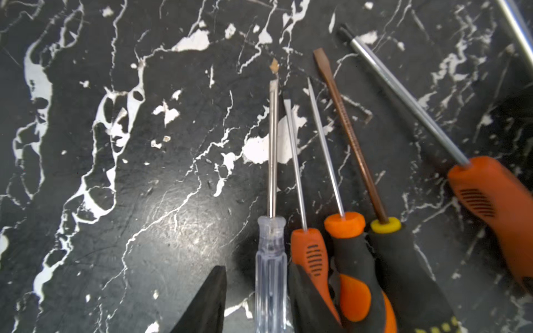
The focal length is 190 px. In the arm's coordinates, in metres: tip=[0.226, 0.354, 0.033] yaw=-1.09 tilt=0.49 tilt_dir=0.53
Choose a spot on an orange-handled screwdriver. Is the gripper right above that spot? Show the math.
Orange-handled screwdriver: at (310, 250)
Spot straight below the gripper: (260, 264)
Offset right in the picture ≈ 0.026 m
Offset up in the picture ≈ 0.011 m
Picture right, in the arm's axes = (cos(yaw), sin(yaw)) = (cos(-1.09), sin(-1.09)) = (0.462, -0.887)
Picture up, in the arm's axes = (-sin(yaw), cos(yaw)) = (0.887, 0.462)
Move = offset right × picture right + offset up × picture up = 0.026 × (0.462, -0.887) + 0.011 × (0.887, 0.462) = (0.022, -0.018) m
Goal = tip + move = (0.226, 0.354) + (0.022, -0.018) = (0.248, 0.336) m
Distance to move = √(0.022² + (-0.018)²) = 0.028 m
Lined up (within 0.02 m)? 0.028 ≥ 0.02, so no
